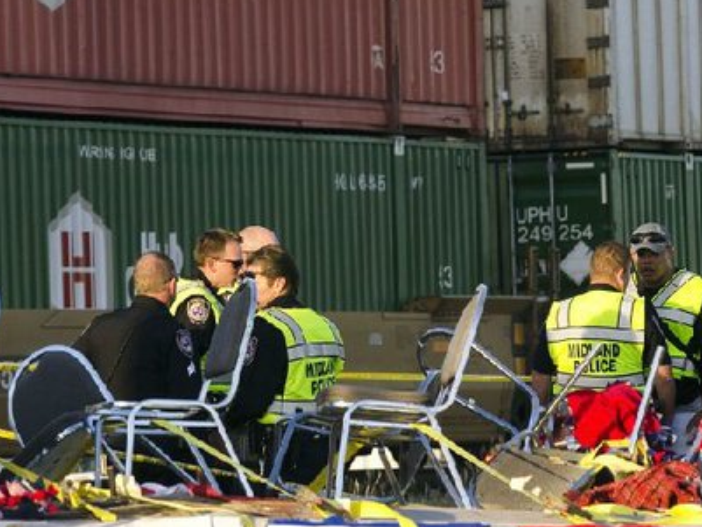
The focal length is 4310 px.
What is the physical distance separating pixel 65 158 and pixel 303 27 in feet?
10.3

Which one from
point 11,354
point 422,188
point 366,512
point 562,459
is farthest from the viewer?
point 422,188

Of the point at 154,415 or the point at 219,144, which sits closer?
the point at 154,415

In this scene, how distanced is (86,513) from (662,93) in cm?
2559

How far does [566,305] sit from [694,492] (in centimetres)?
326

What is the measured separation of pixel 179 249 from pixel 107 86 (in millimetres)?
1310

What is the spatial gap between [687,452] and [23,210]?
48.6ft

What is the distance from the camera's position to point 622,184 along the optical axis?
3590 centimetres

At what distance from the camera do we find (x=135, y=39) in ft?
105

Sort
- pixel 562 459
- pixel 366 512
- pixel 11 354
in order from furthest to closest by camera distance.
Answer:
1. pixel 11 354
2. pixel 562 459
3. pixel 366 512

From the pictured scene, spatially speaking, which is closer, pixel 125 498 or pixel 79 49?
pixel 125 498

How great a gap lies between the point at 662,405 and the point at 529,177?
772 inches

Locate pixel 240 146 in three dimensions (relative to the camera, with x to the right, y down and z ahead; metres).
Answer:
(-0.84, -0.89, 32.65)

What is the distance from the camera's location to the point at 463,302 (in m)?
33.7

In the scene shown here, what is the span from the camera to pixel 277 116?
108ft

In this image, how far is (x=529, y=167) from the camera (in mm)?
36657

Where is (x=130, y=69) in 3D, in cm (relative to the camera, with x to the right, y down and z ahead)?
(-163, -144, 3186)

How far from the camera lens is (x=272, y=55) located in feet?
109

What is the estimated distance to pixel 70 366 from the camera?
13553 mm

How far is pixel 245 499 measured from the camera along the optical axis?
12485 millimetres

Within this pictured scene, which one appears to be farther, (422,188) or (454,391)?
(422,188)

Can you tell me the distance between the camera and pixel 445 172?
114ft

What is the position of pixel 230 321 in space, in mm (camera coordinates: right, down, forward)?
(-378, 181, 13503)
